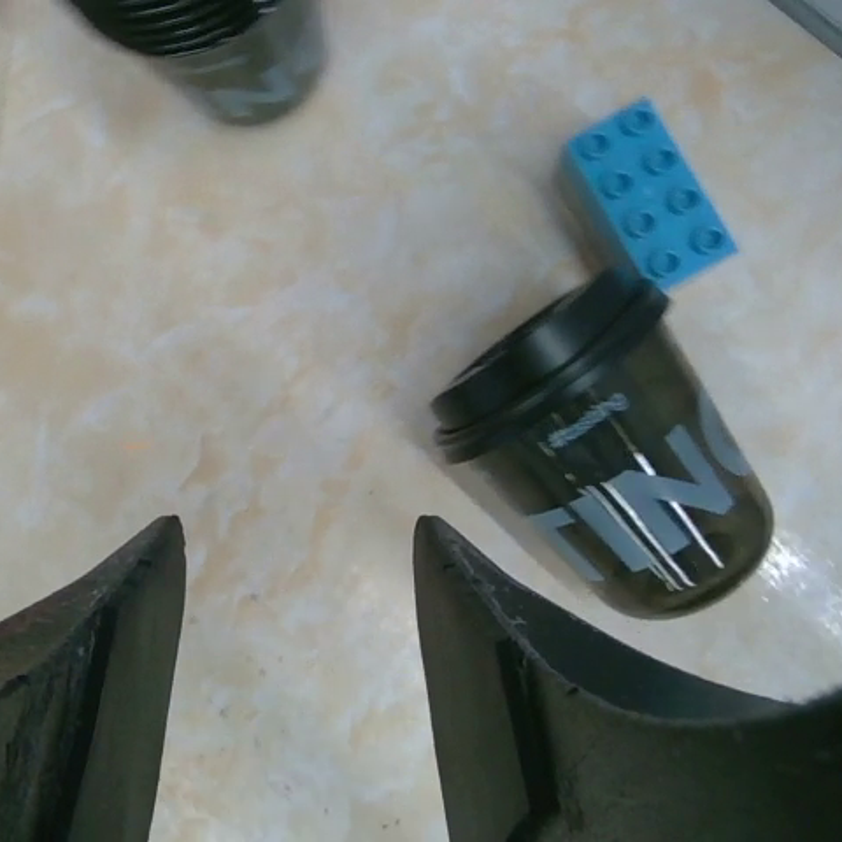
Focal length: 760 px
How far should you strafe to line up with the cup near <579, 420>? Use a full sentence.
The lateral move that lines the hand up with the cup near <579, 420> is 8.2 cm to the right.
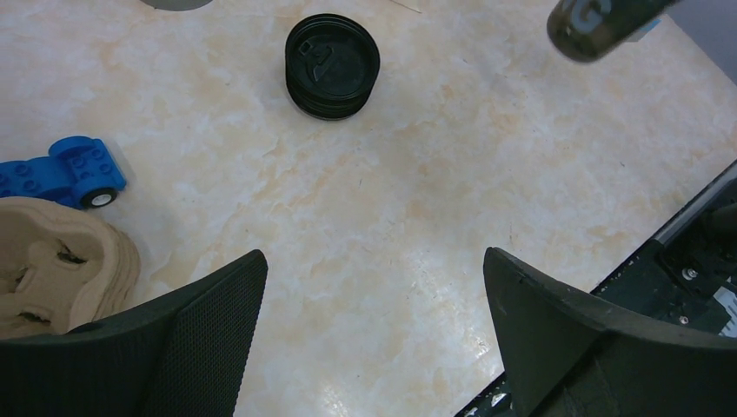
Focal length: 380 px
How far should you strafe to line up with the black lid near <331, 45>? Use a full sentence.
The lateral move that lines the hand up with the black lid near <331, 45> is 4.4 cm to the left.
